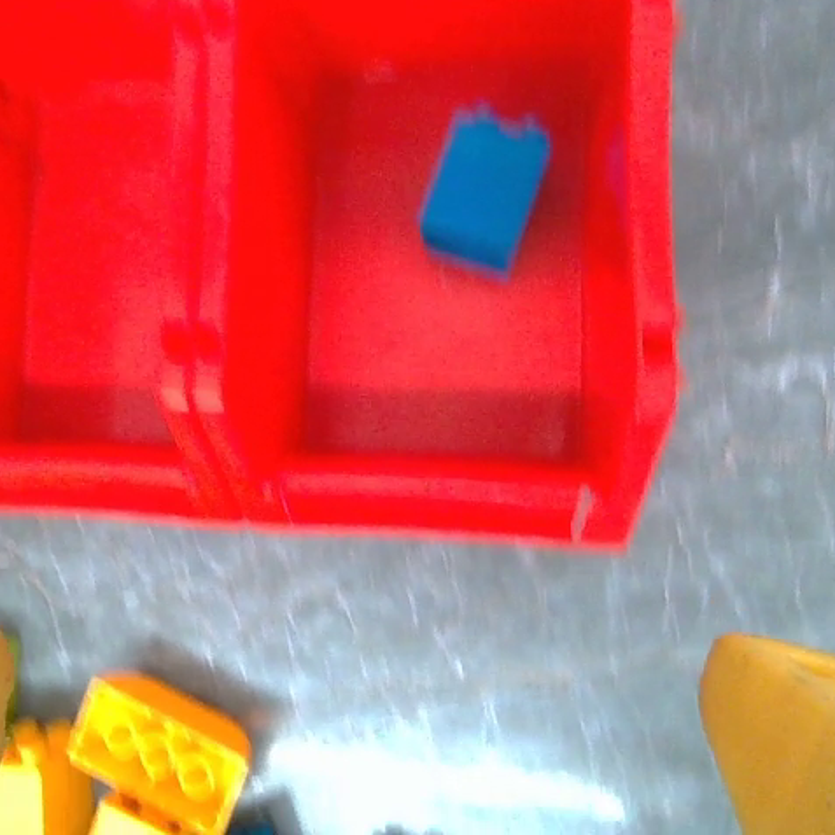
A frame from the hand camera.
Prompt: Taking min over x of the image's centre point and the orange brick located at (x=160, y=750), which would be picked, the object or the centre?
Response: The object.

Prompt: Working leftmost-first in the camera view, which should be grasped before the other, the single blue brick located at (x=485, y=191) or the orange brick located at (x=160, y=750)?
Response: The orange brick.

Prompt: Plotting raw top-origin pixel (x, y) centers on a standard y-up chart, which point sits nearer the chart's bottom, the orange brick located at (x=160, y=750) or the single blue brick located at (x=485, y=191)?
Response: The single blue brick.

